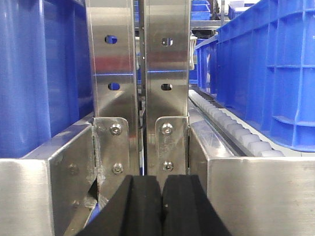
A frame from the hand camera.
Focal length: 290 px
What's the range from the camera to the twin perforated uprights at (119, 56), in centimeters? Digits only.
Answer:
29.6
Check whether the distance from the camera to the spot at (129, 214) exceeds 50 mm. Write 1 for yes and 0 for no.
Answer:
1
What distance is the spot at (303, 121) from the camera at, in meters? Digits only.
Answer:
0.271
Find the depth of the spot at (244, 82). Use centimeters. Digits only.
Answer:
36.2
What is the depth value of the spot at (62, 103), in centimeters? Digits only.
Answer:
32.9
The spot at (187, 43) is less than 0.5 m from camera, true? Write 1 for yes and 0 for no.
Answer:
1
